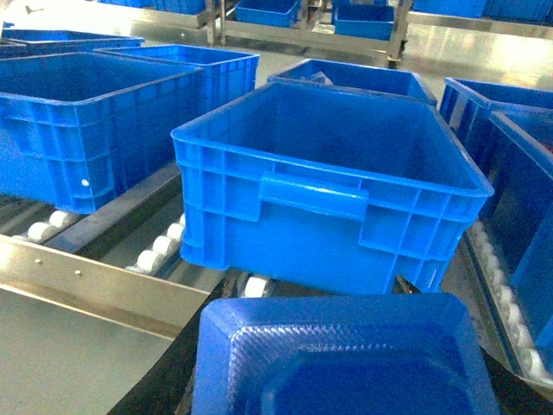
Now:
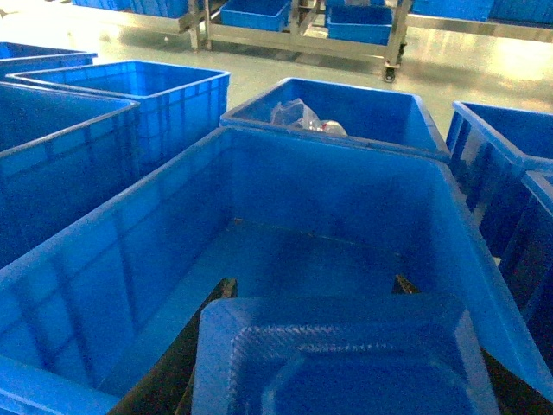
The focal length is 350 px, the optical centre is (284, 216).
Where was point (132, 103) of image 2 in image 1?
[198, 68]
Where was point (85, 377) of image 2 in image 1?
hidden
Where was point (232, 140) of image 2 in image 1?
[278, 92]
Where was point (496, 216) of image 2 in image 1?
[472, 149]
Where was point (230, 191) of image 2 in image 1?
[274, 132]
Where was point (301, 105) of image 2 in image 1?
[323, 77]
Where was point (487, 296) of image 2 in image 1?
[451, 148]
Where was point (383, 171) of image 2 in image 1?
[388, 112]
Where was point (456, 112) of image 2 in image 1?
[447, 85]
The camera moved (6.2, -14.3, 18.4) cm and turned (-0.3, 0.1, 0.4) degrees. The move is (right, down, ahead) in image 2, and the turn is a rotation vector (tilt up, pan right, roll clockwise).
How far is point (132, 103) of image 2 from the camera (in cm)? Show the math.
Match in image 1: (198, 68)
Lens distortion: small
Without the rotation = (198, 68) rotated by (0.3, -0.1, -0.4) degrees = (196, 66)
Shift in x = 196 - 132 = 64 px
Pixels from centre = 196 - 284 = -88 px
Depth = (focal length × move right - pixels from centre × move ahead) / shift = (350 × 6.2 - (-88) × 18.4) / 64 = (2170 - (-1619.2)) / 64 = 3789.2 / 64 = 59.2 cm
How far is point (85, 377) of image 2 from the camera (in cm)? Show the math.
Match in image 1: hidden, so can't triangulate
Depth by eye ≈ 28.6 cm
